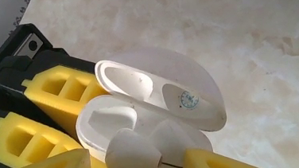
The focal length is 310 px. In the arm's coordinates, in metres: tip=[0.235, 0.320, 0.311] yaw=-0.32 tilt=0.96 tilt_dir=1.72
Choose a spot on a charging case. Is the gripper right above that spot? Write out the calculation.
Charging case: pixel (99, 126)
Where the gripper would land: (143, 163)
Offset right in the image ≈ -0.019 m
Offset up in the image ≈ 0.013 m
Image right, in the arm's axes = (cos(yaw), sin(yaw)) = (cos(-0.32), sin(-0.32)) = (0.949, -0.315)
Image up, in the arm's axes = (-sin(yaw), cos(yaw)) = (0.315, 0.949)
Move = offset right × image right + offset up × image up = -0.019 × (0.949, -0.315) + 0.013 × (0.315, 0.949) = (-0.014, 0.018) m
New position = tip + move = (0.235, 0.320) + (-0.014, 0.018) = (0.221, 0.338) m
Length of the move = √((-0.014)² + 0.018²) = 0.023 m
Lined up (within 0.02 m)? 0.023 ≥ 0.02, so no
